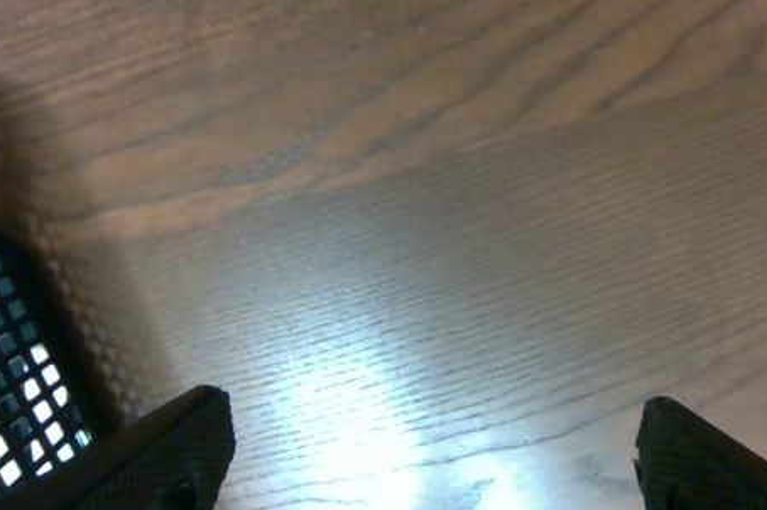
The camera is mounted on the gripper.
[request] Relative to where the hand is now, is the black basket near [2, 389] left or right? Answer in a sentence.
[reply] Compared with the jaws, the black basket near [2, 389] is off to the left.
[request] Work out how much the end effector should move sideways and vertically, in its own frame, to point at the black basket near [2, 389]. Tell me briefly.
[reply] Move the gripper 192 millimetres left and 92 millimetres down.
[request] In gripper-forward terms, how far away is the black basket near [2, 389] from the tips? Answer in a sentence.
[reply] The gripper's remaining advance to be level with the black basket near [2, 389] is 118 millimetres.
